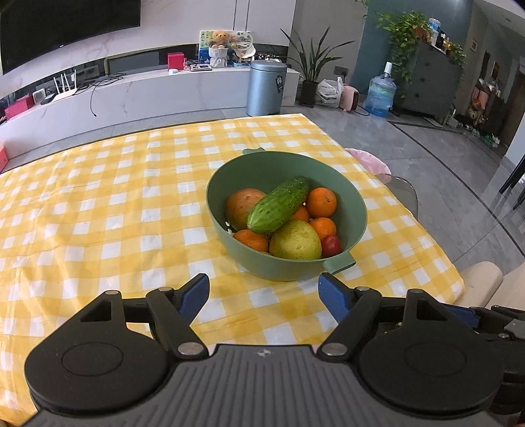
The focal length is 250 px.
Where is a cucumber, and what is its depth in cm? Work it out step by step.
Pixel: (279, 204)
Edge pixels: (268, 192), (290, 218)
Apparent size = sqrt((290 - 268)^2 + (218 - 192)^2) = 34 px
Physical size: about 3.8 cm
Depth = focal length * physical size / apparent size = 250 * 3.8 / 34 = 27.9 cm
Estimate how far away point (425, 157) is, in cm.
164.1
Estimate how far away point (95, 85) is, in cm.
127.2
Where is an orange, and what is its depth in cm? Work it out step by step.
Pixel: (321, 201)
Edge pixels: (320, 187), (322, 217)
Apparent size = sqrt((322 - 320)^2 + (217 - 187)^2) = 30 px
Physical size: about 4.3 cm
Depth = focal length * physical size / apparent size = 250 * 4.3 / 30 = 35.8 cm
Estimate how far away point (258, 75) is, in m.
1.420
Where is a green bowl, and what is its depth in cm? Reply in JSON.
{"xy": [357, 210], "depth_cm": 30.7}
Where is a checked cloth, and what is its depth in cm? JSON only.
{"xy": [98, 213], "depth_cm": 34.4}
